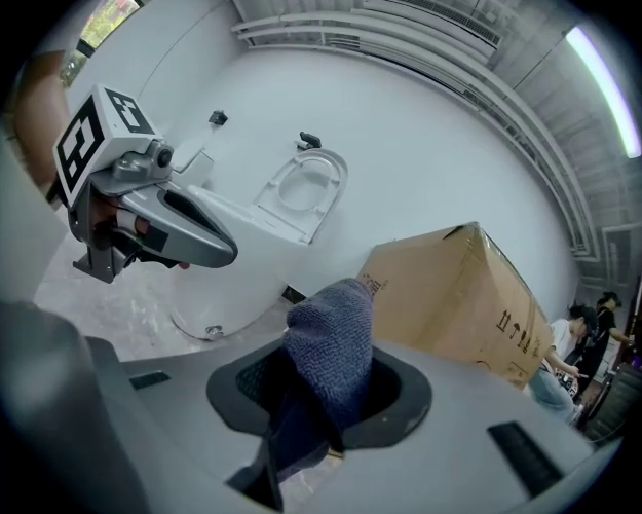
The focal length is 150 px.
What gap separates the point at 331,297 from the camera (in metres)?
0.094

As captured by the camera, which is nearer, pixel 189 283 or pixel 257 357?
pixel 257 357

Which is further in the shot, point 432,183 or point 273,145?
point 273,145

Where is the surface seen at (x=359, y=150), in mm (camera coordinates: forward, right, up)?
(963, 271, 761)

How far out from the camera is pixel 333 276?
101.5 cm

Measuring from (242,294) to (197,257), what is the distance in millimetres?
366

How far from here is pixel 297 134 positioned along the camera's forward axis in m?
1.011

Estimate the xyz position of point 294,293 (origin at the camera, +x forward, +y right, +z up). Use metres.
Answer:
(1.064, -0.188, -0.257)

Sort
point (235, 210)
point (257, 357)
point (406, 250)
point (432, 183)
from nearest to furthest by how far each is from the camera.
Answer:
point (257, 357) → point (406, 250) → point (235, 210) → point (432, 183)

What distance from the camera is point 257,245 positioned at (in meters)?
0.363

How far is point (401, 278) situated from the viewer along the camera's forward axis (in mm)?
371

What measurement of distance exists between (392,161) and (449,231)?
949mm

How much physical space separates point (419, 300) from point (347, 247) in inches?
29.69

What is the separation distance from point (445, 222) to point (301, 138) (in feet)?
3.894

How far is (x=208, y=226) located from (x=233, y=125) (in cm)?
168.8

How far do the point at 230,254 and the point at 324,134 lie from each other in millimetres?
1269

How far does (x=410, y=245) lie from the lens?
0.427 meters

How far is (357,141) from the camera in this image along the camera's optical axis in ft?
3.153

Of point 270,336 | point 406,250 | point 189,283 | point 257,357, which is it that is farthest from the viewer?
point 406,250

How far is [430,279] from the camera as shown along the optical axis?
257 millimetres

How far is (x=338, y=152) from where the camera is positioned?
0.980 meters

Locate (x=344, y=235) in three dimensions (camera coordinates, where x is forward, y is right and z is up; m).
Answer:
(0.997, 0.154, 0.137)

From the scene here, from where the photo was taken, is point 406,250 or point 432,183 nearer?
point 406,250
